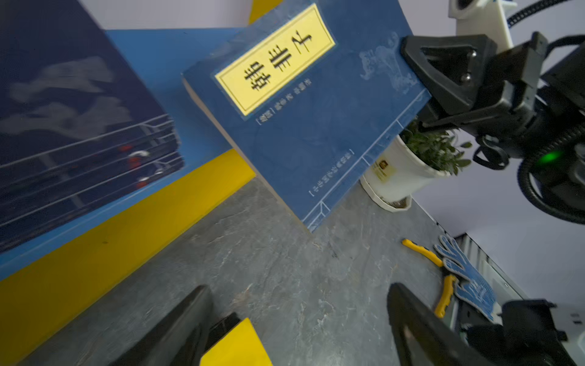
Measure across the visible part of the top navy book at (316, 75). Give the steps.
Real size ≈ 12.8 cm
Endpoints: (265, 15), (381, 151)
Apparent size = √((381 - 265)² + (151 - 15)²) = 179 px
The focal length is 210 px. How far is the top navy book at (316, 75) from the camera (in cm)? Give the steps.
Depth = focal length × real size / apparent size = 210 × 12.8 / 179 = 15.0 cm
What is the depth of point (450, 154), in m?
0.414
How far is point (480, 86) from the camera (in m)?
0.178
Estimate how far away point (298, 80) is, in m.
0.151
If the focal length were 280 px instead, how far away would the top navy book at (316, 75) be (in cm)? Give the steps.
Depth = focal length × real size / apparent size = 280 × 12.8 / 179 = 20.0 cm
